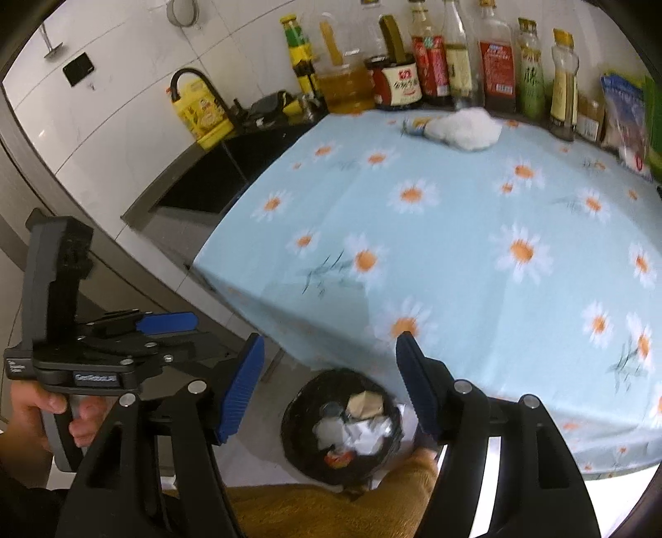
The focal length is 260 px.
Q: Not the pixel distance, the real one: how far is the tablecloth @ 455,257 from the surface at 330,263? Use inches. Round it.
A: Roughly 5 inches
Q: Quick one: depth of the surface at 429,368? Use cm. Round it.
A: Roughly 9 centimetres
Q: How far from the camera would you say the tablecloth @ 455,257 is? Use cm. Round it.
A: Roughly 20 centimetres
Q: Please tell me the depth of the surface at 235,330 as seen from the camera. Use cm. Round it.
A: Roughly 109 centimetres
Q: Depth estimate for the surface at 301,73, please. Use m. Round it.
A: Roughly 0.44 metres
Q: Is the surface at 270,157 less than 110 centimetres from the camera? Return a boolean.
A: True
